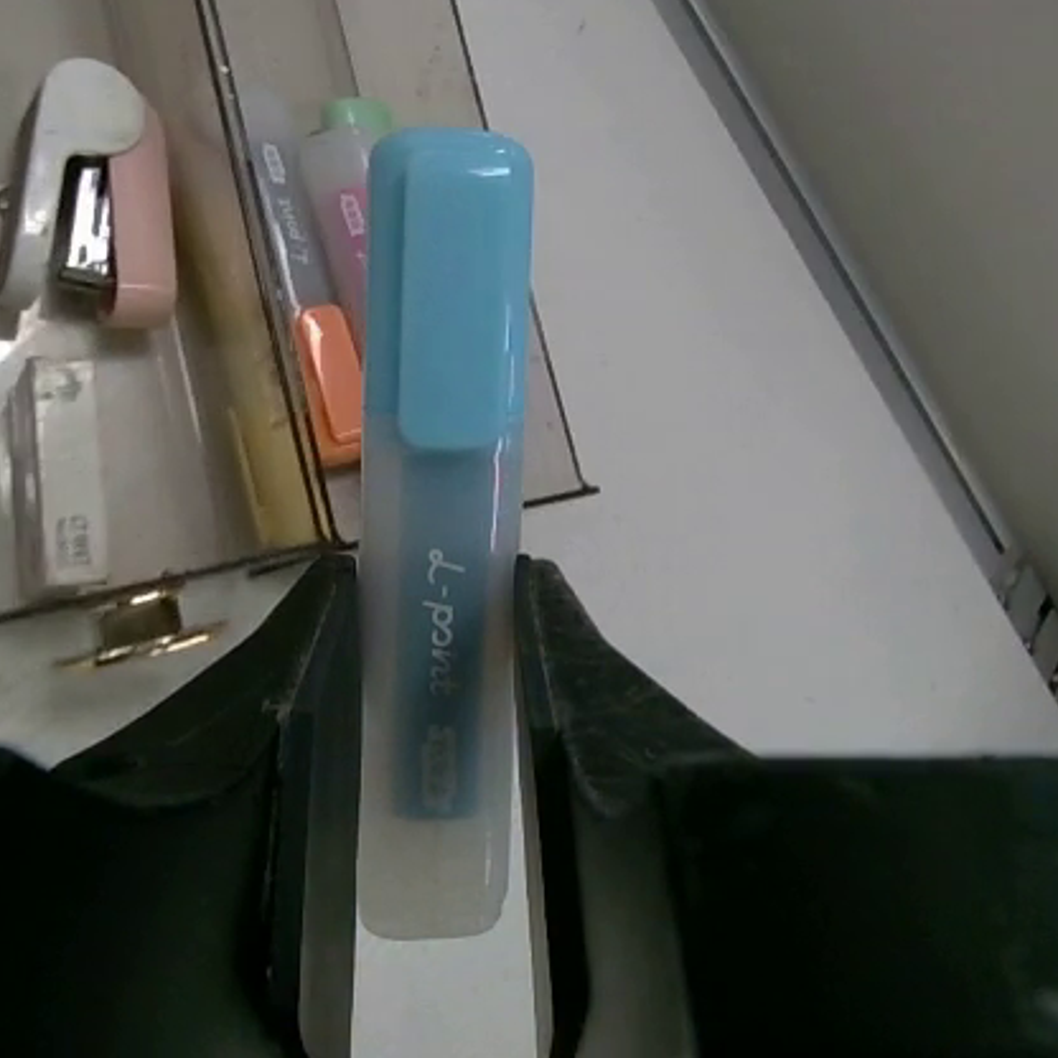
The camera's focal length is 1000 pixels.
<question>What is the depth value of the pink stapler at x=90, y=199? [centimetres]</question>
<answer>I'd say 25 centimetres.</answer>
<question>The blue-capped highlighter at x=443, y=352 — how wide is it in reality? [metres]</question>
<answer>About 0.02 metres across.</answer>
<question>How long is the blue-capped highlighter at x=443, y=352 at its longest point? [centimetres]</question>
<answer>It's 11 centimetres long.</answer>
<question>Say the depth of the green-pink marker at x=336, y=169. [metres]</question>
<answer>About 0.29 metres.</answer>
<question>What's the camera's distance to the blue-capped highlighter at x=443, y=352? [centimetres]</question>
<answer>Roughly 13 centimetres.</answer>
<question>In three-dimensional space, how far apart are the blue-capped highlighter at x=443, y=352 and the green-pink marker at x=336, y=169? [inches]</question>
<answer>The distance is about 7 inches.</answer>
